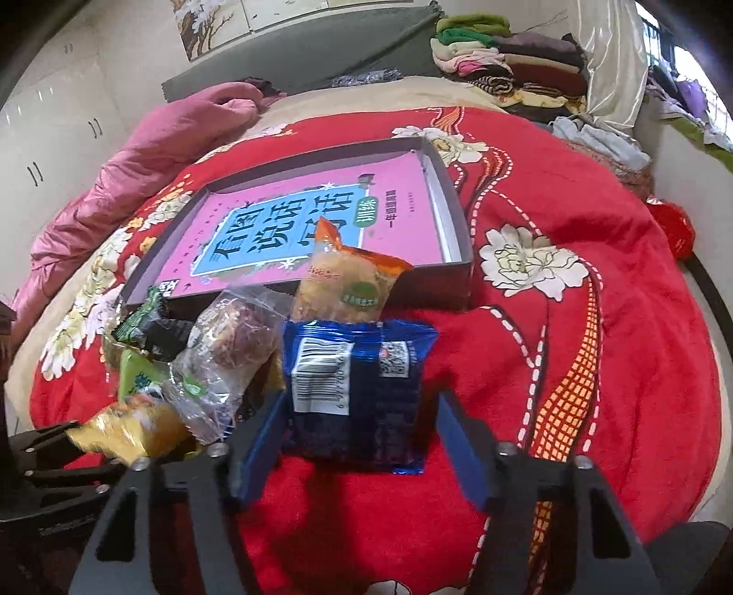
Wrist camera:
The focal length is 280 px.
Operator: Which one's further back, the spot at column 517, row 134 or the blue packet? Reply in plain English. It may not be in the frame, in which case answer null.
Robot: Of the spot at column 517, row 134 and the blue packet, the more distant from the viewpoint is the spot at column 517, row 134.
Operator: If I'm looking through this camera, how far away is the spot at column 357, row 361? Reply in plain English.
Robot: The camera sees the spot at column 357, row 361 at a depth of 3.9 inches.
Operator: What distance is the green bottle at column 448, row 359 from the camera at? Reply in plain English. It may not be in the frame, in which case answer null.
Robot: null
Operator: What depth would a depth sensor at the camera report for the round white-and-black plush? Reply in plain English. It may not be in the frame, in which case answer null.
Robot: null
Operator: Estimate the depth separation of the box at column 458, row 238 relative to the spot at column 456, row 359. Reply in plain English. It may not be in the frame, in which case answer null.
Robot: Along the depth axis, the box at column 458, row 238 lies beyond the spot at column 456, row 359 by 1.3 inches.
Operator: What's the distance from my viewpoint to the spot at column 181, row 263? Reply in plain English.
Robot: The spot at column 181, row 263 appears at a camera distance of 10.0 inches.
